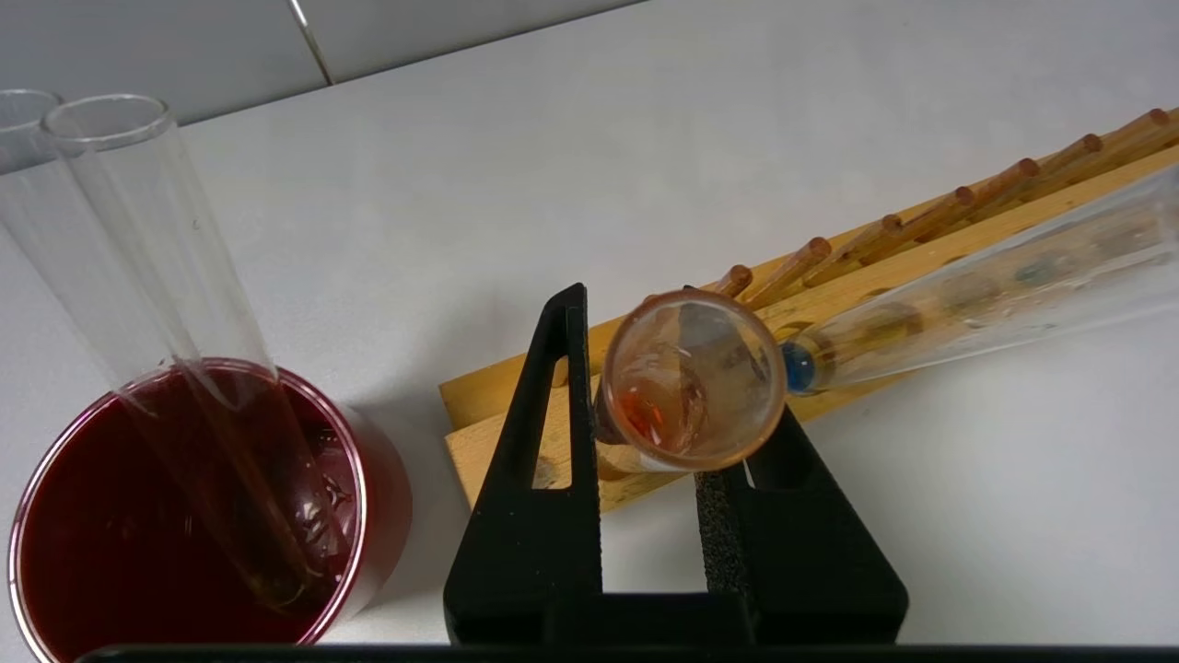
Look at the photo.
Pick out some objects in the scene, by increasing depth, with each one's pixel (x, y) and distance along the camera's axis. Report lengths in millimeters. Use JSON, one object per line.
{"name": "red cup", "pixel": [106, 550], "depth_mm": 156}
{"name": "wooden test tube rack", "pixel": [823, 279], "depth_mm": 198}

